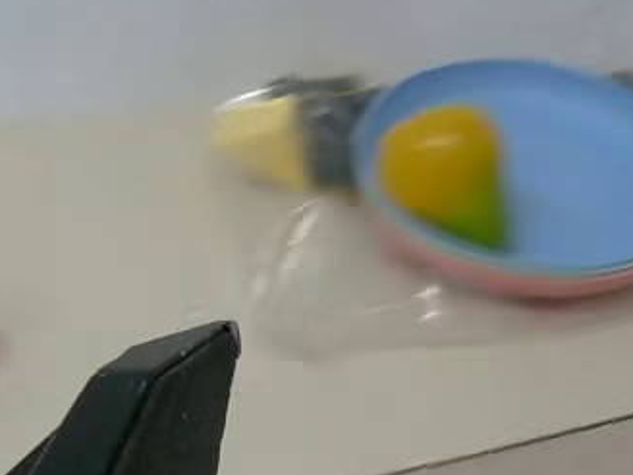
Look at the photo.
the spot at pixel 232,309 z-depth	38 cm
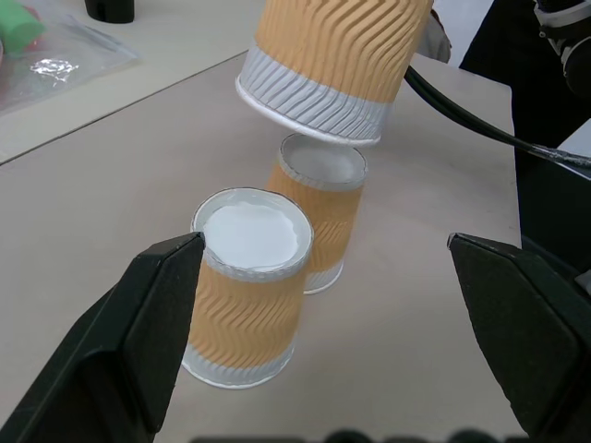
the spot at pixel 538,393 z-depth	7 cm
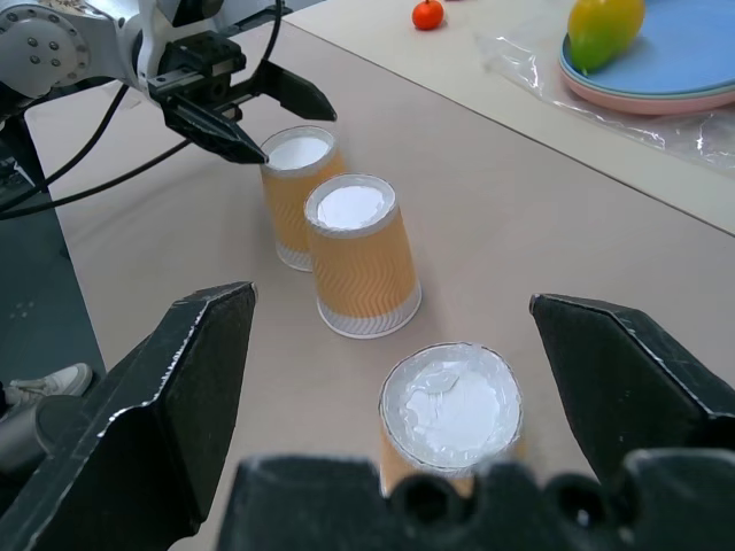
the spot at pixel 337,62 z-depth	60 cm
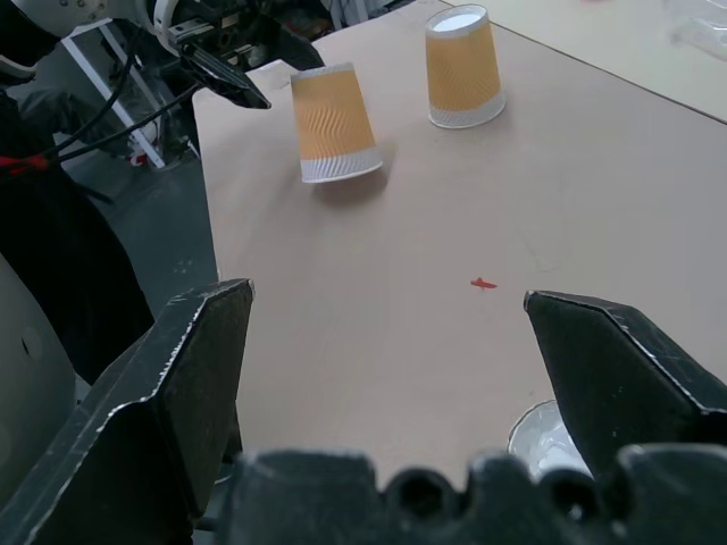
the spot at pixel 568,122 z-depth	39 cm
